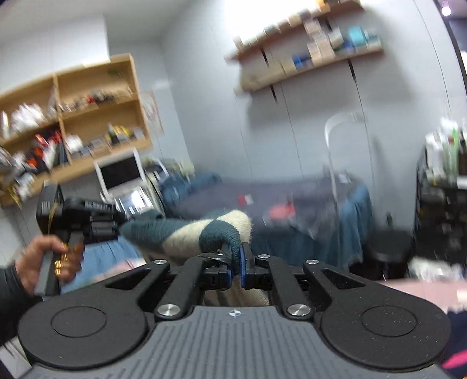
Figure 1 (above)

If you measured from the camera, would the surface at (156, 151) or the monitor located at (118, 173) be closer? The monitor located at (118, 173)
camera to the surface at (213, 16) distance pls 1.64 meters
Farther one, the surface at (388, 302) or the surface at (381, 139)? The surface at (381, 139)
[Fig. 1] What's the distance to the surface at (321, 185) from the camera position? 1.17 meters
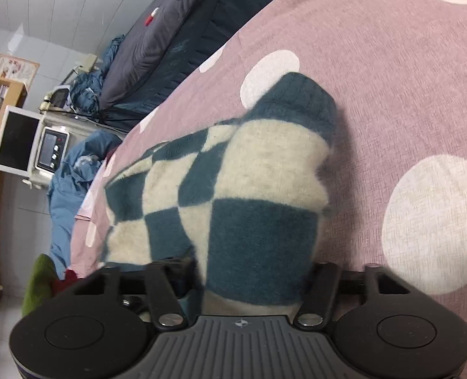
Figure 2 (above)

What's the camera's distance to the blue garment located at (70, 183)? 0.66 meters
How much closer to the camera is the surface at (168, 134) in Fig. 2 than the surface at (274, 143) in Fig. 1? 1.38 meters
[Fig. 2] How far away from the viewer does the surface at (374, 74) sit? 0.12 meters
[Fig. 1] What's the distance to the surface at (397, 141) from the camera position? 1.01 meters
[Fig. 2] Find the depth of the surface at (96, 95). 1.28 meters
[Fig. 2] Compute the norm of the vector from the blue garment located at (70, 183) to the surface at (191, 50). 0.62 meters
